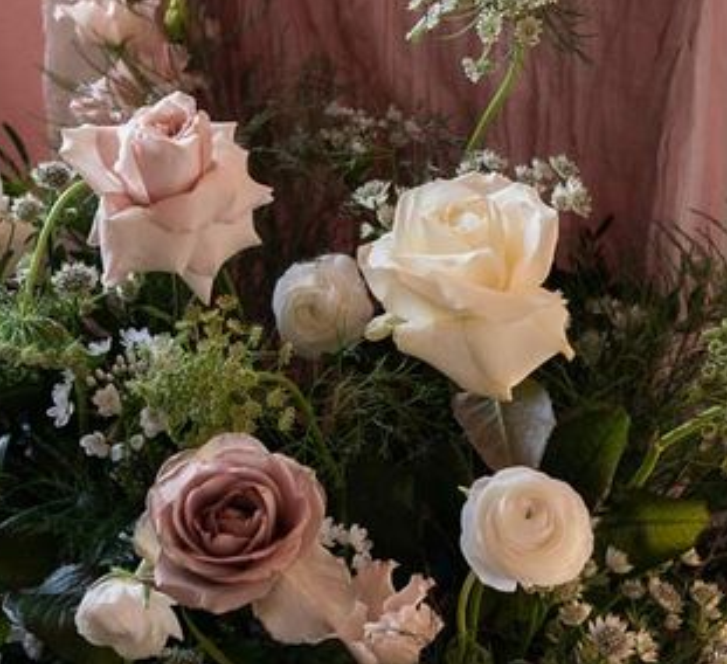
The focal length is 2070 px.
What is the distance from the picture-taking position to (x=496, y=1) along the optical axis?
44.3 inches

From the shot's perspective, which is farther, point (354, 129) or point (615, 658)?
point (354, 129)

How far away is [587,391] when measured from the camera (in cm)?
125

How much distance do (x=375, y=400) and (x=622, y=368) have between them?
16cm

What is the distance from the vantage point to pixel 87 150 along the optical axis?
1129mm

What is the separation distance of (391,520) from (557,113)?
0.40m

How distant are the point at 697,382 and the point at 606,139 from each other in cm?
34

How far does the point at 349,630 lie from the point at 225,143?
0.92 ft

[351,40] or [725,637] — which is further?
[351,40]

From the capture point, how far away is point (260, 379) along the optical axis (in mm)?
1090

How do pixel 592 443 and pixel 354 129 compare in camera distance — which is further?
pixel 354 129

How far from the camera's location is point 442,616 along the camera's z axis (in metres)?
1.21

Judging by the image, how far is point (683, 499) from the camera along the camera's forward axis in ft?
3.87

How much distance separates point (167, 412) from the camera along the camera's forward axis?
1079 millimetres

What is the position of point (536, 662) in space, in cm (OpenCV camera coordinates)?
(10, 19, 118)

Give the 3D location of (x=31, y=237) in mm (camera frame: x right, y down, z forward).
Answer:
(-203, -58, 1261)

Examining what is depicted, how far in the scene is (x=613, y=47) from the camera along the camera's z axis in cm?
140

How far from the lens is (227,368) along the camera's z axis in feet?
3.52

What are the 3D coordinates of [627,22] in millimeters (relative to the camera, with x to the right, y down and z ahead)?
(175, -206, 1384)

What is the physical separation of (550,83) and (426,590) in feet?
1.63

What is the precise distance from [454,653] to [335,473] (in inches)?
4.9
